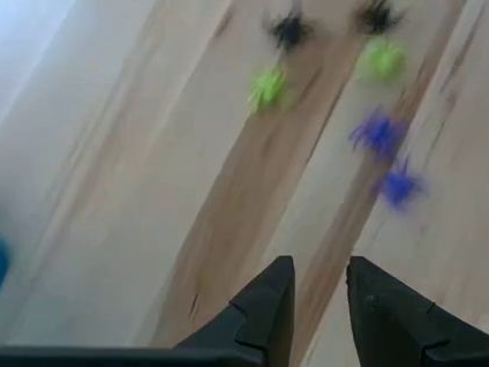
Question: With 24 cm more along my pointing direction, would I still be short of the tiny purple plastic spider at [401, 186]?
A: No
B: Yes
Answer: A

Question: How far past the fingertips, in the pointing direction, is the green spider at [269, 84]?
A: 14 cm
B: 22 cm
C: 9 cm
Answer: A

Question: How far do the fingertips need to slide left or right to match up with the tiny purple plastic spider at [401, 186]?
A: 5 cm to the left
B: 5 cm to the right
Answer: B

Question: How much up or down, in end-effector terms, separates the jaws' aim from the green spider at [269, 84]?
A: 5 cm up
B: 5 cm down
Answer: A

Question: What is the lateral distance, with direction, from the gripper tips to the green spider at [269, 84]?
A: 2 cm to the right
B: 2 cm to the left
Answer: B

